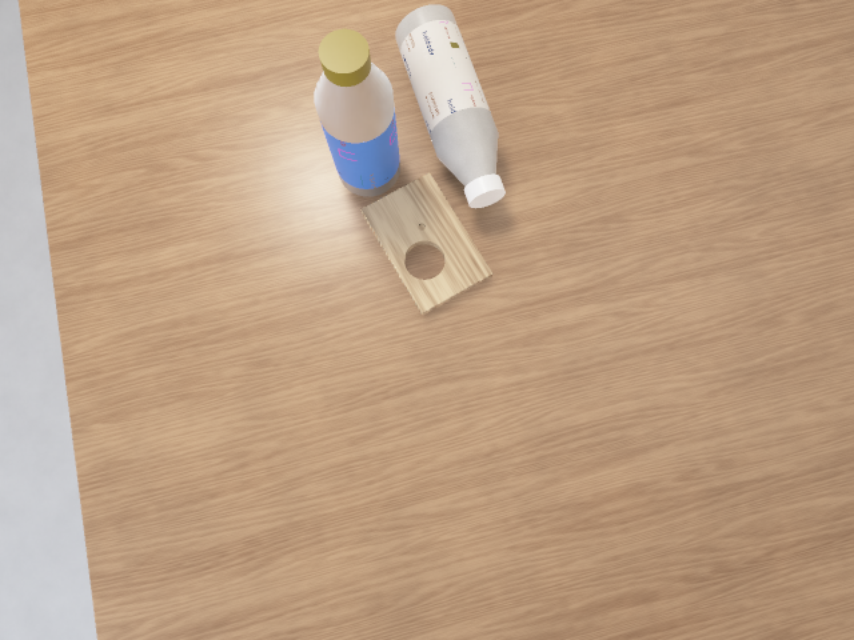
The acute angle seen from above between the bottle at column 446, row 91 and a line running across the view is 72 degrees.
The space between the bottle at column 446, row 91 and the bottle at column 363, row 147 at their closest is 2.7 cm.
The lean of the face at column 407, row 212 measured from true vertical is 90 degrees.
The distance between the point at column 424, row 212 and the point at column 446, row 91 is 9.4 cm.
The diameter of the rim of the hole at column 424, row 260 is 3.3 cm.
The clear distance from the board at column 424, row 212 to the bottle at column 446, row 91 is 1.3 cm.
